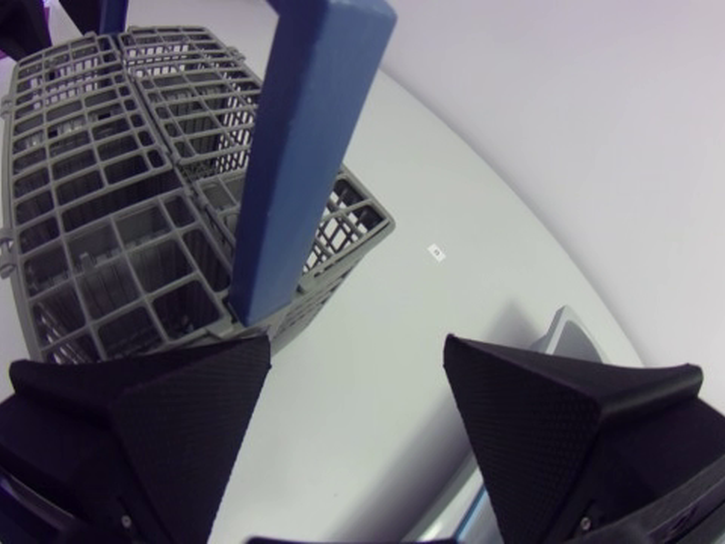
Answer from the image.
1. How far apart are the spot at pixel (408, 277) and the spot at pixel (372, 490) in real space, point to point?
That's roughly 7.2 inches.
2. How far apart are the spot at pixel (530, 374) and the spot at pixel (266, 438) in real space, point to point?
That's roughly 6.8 inches.
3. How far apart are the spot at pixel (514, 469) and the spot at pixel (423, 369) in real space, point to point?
That's roughly 7.8 inches.
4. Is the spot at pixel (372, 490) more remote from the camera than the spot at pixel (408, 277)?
no
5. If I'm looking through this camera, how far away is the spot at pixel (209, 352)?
2.7 inches or so.
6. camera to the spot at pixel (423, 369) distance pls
10.3 inches from the camera.
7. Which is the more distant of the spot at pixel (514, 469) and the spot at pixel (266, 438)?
The spot at pixel (266, 438).
